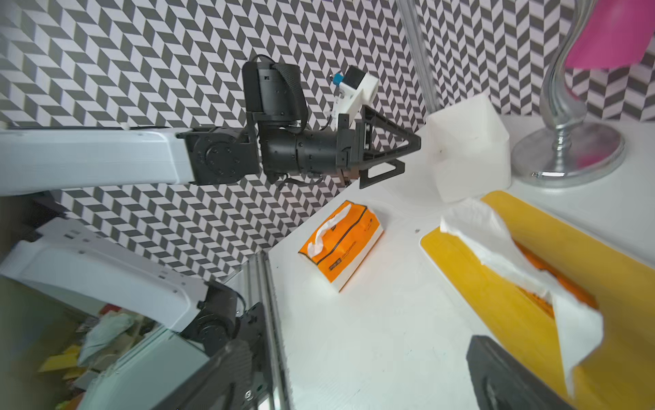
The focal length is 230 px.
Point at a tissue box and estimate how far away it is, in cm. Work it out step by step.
Pixel: (337, 246)
Edges: (318, 269), (373, 213)
Size in the image = √((373 − 318)² + (269 − 213)²) = 78 px
True size ≈ 14.8 cm
Depth = focal length × true size / size in the image = 230 × 14.8 / 78 = 43.6 cm
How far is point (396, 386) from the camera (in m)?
0.286
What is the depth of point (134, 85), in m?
0.458
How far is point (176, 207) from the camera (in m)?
0.558
